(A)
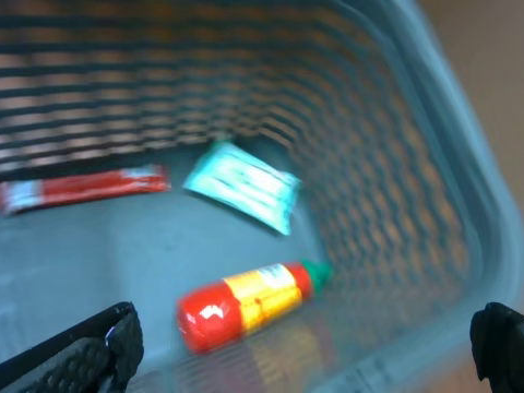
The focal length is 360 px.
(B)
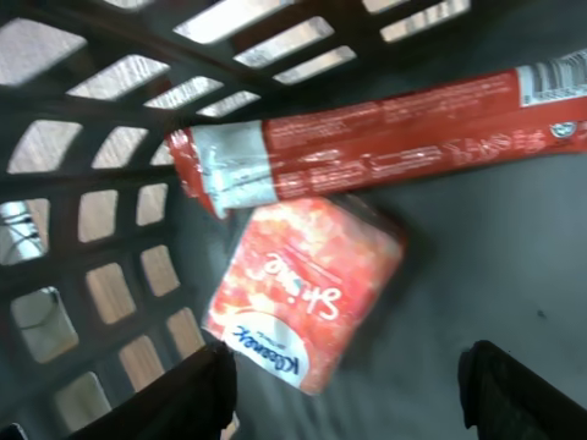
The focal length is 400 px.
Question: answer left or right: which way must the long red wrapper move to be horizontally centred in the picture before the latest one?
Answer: Right

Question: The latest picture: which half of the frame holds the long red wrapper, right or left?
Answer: Right

